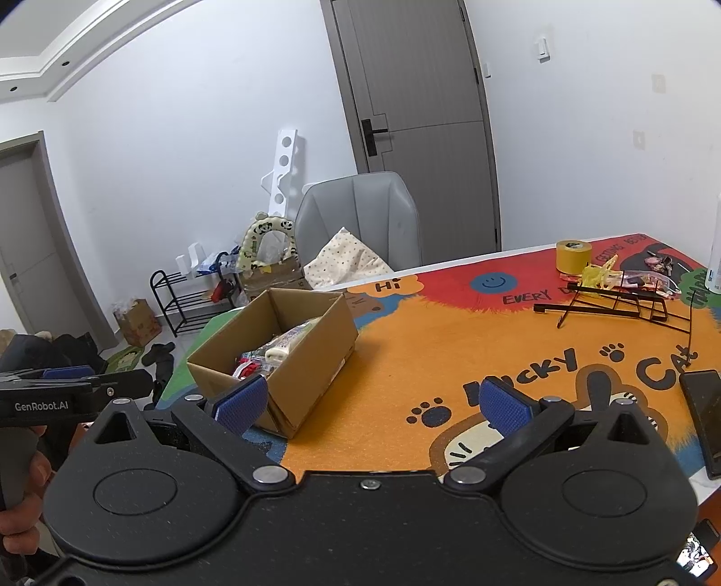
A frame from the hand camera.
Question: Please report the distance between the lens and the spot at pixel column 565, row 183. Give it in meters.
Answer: 1.198 meters

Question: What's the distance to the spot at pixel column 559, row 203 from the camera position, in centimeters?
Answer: 130.8 centimeters

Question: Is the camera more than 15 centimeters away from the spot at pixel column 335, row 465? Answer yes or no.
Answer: yes

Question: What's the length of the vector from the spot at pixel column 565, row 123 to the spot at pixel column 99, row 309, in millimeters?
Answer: 3449 millimeters

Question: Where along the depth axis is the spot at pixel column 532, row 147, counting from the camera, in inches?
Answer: 55.5 inches

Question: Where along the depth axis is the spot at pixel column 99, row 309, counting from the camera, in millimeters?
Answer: 2238 millimeters

